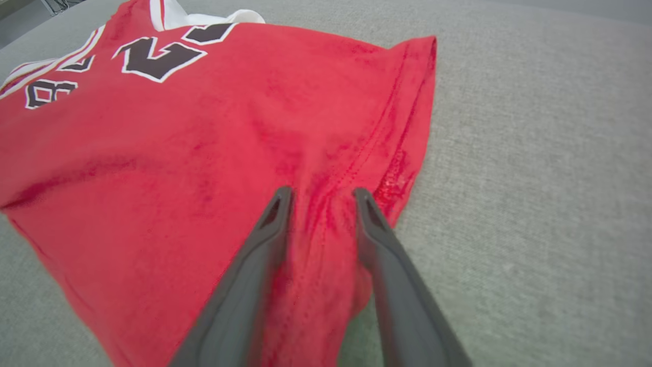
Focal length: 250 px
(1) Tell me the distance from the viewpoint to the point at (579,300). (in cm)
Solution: Estimated at 8.6 centimeters.
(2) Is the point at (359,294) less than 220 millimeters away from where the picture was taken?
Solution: Yes.
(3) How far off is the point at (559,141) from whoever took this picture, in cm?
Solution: It's roughly 12.0 centimeters from the lens.
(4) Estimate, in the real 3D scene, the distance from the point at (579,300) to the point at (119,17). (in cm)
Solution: About 39.6 centimeters.
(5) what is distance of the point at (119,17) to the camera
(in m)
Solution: 0.240 meters.
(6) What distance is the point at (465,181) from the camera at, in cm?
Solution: About 11.4 centimeters from the camera.
